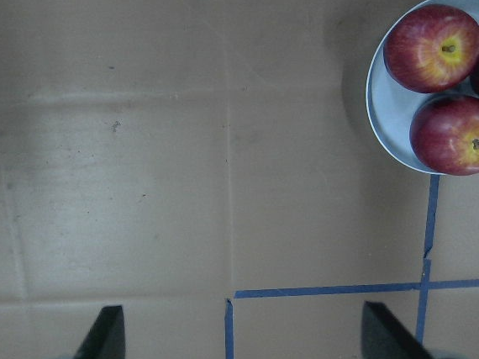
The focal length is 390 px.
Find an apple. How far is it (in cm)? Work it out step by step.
Location: (431, 48)
Opposite edges: (431, 4), (431, 92)
Size in the image = 92 − 4 = 88 px
Real size ≈ 7.6 cm
Depth = focal length × real size / size in the image = 390 × 7.6 / 88 = 33.7 cm
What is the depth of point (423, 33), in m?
0.333
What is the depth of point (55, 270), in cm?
45.1
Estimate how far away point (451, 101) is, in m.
0.368
